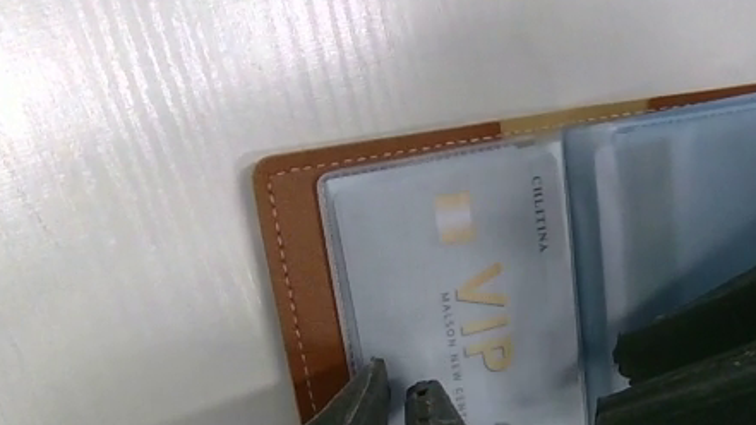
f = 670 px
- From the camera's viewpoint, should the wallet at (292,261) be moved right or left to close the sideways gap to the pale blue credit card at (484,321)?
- Right
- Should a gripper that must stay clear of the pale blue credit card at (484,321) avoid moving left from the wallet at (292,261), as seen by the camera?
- No
